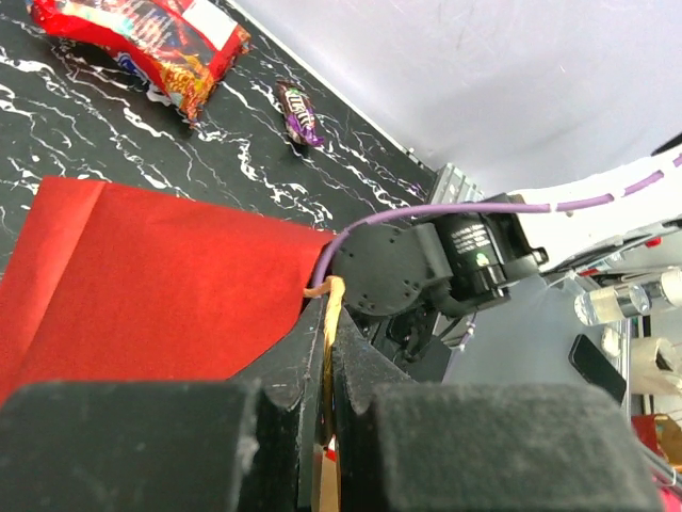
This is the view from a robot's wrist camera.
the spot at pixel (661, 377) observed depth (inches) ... 71.3
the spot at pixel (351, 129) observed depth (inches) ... 27.9
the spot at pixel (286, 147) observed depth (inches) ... 24.5
